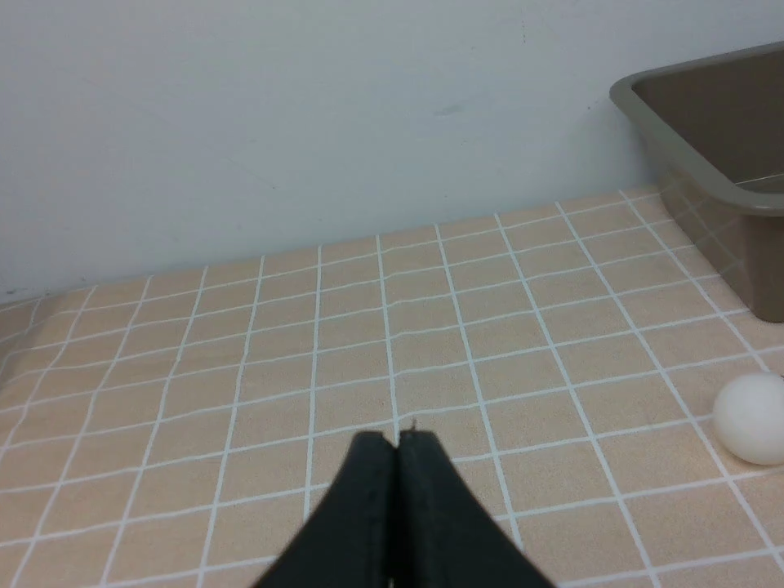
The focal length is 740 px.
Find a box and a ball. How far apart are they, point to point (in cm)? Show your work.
Box: pixel (778, 196), depth ≈ 34.8 cm
Ball: pixel (762, 418), depth ≈ 31.5 cm
Offset in the image plane ≈ 10.2 cm
Depth offset = 34.8 - 31.5 = 3.3 cm
Total distance = √(offset in the image plane² + depth offset²) = √(10.2² + 3.3²) = 10.7 cm
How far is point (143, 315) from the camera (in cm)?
57.2
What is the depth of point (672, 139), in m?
0.433
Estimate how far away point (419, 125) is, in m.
0.569
